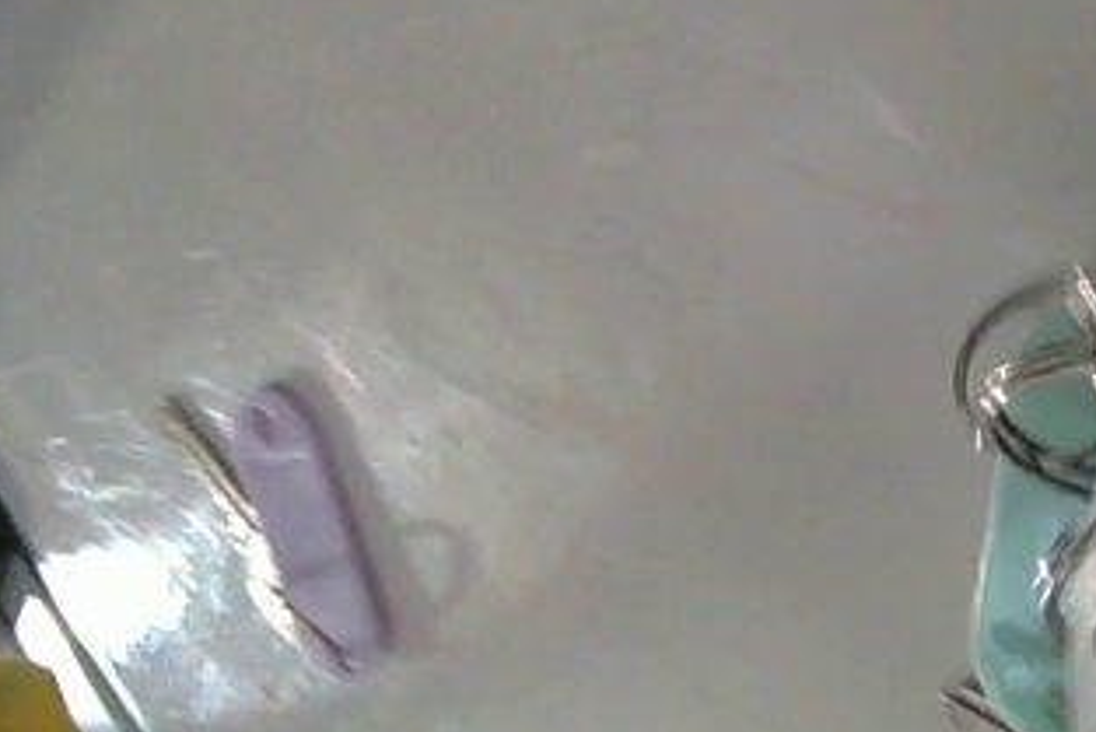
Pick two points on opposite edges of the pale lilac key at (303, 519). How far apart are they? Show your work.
Real size ≈ 4.7 cm
Endpoints: (254, 393), (362, 667)
Size in the image = sqrt((362 - 254)^2 + (667 - 393)^2) = 295 px
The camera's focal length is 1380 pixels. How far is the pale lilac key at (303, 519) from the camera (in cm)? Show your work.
Depth = focal length * real size / size in the image = 1380 * 4.7 / 295 = 22.0 cm
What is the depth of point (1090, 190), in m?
0.12
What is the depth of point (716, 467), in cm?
16.0
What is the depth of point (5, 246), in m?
0.27
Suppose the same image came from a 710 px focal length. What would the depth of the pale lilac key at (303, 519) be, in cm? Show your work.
Depth = focal length * real size / size in the image = 710 * 4.7 / 295 = 11.3 cm
